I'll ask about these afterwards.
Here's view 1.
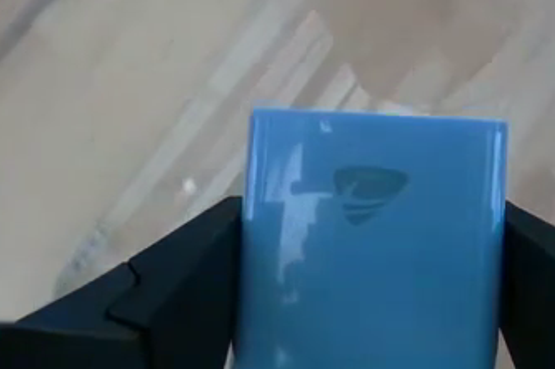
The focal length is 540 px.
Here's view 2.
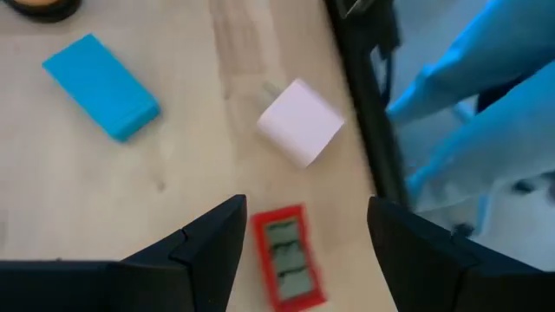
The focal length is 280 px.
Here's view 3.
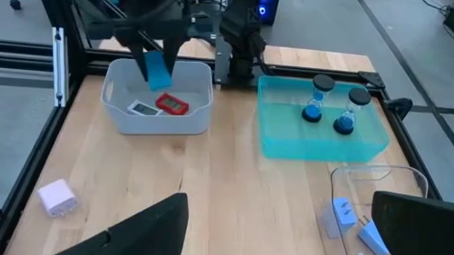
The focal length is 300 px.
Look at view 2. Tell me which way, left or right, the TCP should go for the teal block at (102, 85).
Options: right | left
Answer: left
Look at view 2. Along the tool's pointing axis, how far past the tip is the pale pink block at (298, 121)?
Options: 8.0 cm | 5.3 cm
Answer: 8.0 cm
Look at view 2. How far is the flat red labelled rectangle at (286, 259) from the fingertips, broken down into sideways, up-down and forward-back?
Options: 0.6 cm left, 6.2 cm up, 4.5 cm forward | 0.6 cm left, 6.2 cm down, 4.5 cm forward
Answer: 0.6 cm left, 6.2 cm down, 4.5 cm forward
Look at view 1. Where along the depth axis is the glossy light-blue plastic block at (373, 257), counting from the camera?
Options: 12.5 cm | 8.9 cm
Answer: 8.9 cm
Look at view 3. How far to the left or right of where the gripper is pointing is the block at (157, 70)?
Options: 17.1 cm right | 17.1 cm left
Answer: 17.1 cm left
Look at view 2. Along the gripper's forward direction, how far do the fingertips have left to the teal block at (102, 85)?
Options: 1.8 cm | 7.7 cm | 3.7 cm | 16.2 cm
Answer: 7.7 cm
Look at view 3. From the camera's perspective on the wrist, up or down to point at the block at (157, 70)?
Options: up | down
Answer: up
